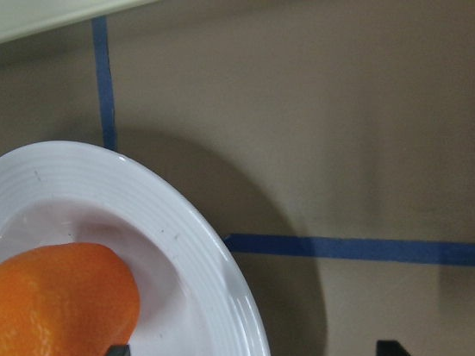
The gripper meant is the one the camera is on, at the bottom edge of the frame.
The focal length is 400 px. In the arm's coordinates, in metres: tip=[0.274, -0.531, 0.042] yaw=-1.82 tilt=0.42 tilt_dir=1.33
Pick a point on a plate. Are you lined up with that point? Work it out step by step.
Plate: pixel (228, 284)
Where the gripper would land: (261, 338)
Error right in the image ~ -0.014 m
Error up in the image ~ 0.022 m
Image right, in the arm's axes = (cos(yaw), sin(yaw)) = (cos(-1.82), sin(-1.82)) = (-0.247, -0.969)
Image up, in the arm's axes = (-sin(yaw), cos(yaw)) = (0.969, -0.247)
Move = error right * image right + error up * image up = -0.014 * (-0.247, -0.969) + 0.022 * (0.969, -0.247) = (0.025, 0.008) m
Target = tip + move = (0.274, -0.531) + (0.025, 0.008) = (0.299, -0.523) m
Length of the move = sqrt(0.025**2 + 0.008**2) = 0.026 m
Lined up (within 0.02 m)? 0.026 >= 0.02, so no
